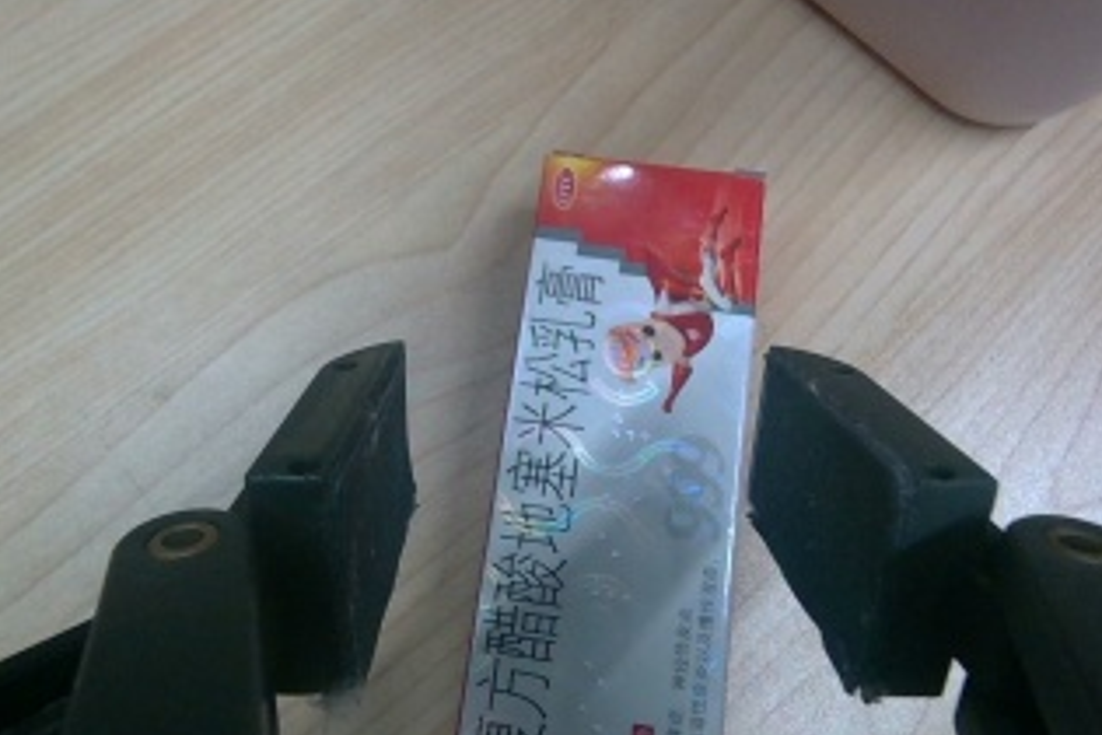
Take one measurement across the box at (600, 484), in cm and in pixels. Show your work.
Physical size ≈ 3.7 cm
Edges: (498, 475), (735, 496)
Apparent size = √((735 − 498)² + (496 − 475)²) = 238 px
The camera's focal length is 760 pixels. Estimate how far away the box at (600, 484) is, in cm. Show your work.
Distance = focal length × physical size ÷ apparent size = 760 × 3.7 ÷ 238 = 11.8 cm
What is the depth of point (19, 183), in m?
0.167
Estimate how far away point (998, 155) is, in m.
0.156
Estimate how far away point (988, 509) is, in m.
0.072
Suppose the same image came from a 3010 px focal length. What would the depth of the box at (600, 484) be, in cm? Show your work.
Distance = focal length × physical size ÷ apparent size = 3010 × 3.7 ÷ 238 = 46.8 cm
